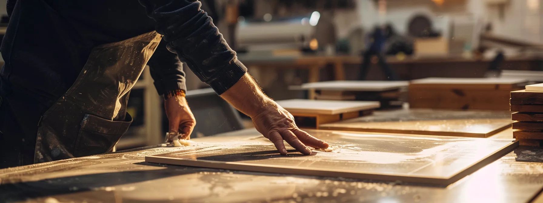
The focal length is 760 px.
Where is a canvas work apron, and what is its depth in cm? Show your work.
Pixel: (95, 101)
Opposite edges: (39, 162), (152, 31)
Apparent size = √((152 − 39)² + (162 − 31)²) = 173 px
Actual size ≈ 48.3 cm
Distance from the camera = focal length × actual size / apparent size = 760 × 48.3 / 173 = 212.2 cm
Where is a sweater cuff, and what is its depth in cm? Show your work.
Pixel: (227, 77)
Opposite edges: (213, 88), (242, 64)
Apparent size = √((242 − 213)² + (88 − 64)²) = 38 px
Actual size ≈ 9.7 cm
Distance from the camera = focal length × actual size / apparent size = 760 × 9.7 / 38 = 194.0 cm
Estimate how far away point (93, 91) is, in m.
2.11
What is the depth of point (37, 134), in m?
2.09
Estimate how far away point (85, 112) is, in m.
2.11
